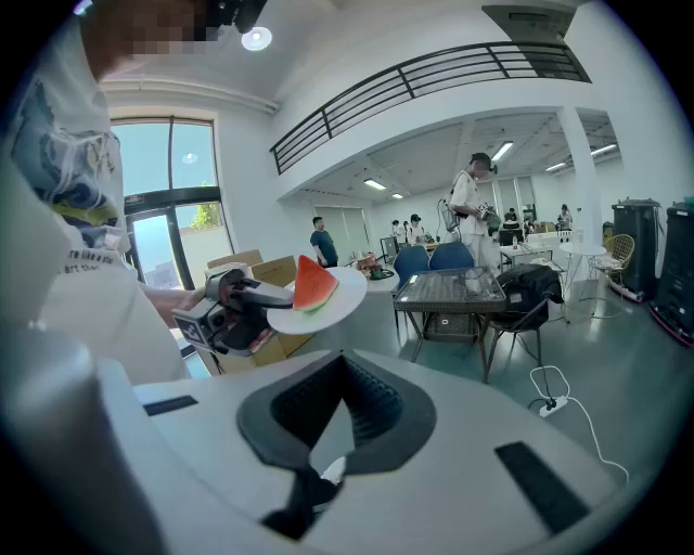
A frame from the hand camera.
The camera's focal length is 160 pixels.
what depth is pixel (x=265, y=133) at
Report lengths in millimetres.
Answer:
2938 millimetres or so.
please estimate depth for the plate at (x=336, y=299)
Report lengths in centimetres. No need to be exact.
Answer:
The plate at (x=336, y=299) sits about 21 centimetres away.
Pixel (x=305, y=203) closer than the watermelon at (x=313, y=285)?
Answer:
no
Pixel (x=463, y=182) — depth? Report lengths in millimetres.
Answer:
Pixel (x=463, y=182) sits about 1200 millimetres away.
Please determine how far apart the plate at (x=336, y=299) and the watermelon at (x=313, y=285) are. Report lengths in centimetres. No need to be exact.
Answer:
Roughly 4 centimetres.
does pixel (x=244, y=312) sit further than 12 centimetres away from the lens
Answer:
yes
